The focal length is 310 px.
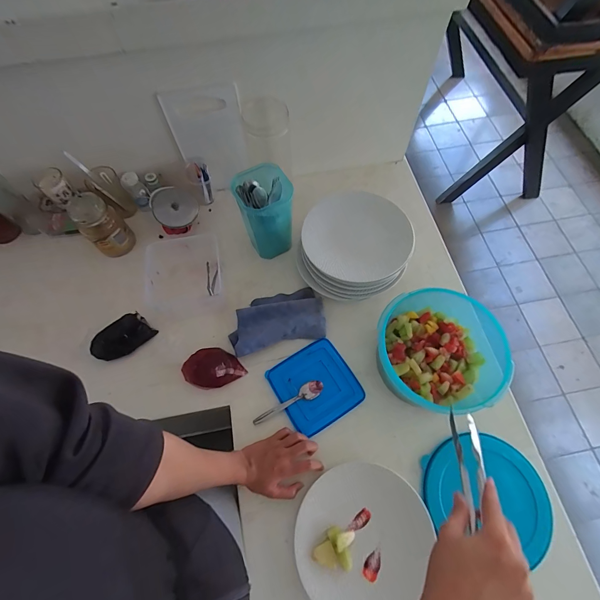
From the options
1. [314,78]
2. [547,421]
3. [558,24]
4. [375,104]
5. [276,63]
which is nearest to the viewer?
[276,63]

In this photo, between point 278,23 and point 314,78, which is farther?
point 314,78

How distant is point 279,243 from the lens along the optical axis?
2.199 ft

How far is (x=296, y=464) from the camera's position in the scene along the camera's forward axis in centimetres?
49.6

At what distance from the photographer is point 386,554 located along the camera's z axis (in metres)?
0.472

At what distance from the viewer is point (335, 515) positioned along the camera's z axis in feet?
1.606

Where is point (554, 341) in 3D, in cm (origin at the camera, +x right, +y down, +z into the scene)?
(117.0, 19.2, 144.3)

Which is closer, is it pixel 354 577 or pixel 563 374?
pixel 354 577

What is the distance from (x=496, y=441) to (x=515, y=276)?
1.359 metres

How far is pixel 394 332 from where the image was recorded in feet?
1.883

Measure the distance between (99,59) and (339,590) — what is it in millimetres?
873

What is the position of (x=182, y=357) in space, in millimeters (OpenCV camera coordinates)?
(-228, 112, 609)

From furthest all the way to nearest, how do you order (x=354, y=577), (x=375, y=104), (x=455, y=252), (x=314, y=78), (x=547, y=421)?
(x=455, y=252), (x=547, y=421), (x=375, y=104), (x=314, y=78), (x=354, y=577)

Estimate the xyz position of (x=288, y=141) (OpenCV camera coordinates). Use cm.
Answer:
(-2.8, -37.0, 73.1)

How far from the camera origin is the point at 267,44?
52.9 cm

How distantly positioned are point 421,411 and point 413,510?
0.496ft

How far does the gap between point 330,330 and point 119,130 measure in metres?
0.572

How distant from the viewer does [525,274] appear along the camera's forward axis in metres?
1.607

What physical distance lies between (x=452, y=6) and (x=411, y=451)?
0.771 metres

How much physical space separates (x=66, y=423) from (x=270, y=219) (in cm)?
45.3

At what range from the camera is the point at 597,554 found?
1.124m

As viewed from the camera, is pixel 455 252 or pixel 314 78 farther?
pixel 455 252

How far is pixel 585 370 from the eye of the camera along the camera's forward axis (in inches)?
54.96
